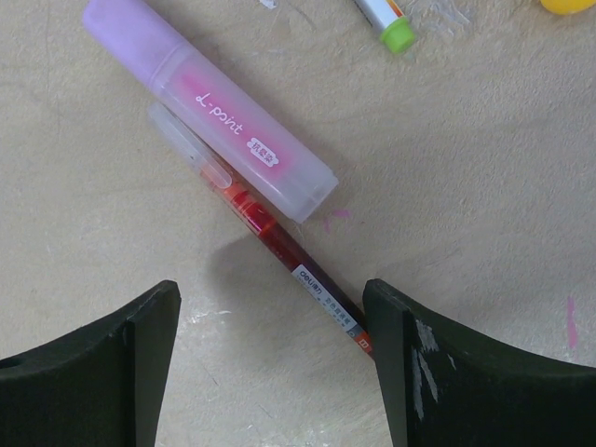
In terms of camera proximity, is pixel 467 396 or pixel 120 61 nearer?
pixel 467 396

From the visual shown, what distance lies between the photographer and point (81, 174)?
0.174 meters

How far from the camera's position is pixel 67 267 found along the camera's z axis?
0.581ft

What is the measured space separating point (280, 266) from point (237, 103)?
64 millimetres

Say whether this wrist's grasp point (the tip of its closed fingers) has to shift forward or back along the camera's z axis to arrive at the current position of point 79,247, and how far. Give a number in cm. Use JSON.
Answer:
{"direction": "forward", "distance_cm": 2.8}

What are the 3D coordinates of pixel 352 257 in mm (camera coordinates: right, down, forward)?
(20, 13, 154)

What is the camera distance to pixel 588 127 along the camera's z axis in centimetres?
13.9

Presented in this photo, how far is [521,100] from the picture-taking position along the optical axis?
142 millimetres

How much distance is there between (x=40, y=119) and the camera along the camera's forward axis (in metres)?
0.176

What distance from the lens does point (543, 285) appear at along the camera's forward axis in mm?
143

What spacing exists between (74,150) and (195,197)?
0.200 ft

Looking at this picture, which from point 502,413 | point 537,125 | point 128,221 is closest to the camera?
point 502,413

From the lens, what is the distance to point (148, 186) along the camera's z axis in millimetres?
168

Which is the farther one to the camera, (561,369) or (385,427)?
(385,427)

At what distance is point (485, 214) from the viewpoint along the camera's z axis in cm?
14.5

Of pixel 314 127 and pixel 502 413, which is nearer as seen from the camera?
pixel 502 413

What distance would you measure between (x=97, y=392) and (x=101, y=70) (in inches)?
5.56

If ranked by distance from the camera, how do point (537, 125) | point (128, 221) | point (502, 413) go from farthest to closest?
point (128, 221), point (537, 125), point (502, 413)

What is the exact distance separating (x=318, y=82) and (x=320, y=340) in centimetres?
9.9

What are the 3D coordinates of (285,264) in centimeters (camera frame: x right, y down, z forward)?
(-0.5, 1.6, 15.6)

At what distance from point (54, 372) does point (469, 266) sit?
13.1 cm

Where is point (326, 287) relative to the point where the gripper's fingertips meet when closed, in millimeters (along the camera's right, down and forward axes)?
(20, -4, 5)

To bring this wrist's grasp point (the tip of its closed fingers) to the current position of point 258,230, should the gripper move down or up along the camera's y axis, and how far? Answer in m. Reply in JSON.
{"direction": "up", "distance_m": 0.026}

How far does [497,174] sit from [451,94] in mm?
32

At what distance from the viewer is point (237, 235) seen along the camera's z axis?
0.531 feet

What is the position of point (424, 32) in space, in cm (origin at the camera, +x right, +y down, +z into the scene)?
(4.5, -6.8, 14.6)

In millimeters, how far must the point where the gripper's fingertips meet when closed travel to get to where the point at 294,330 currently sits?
20
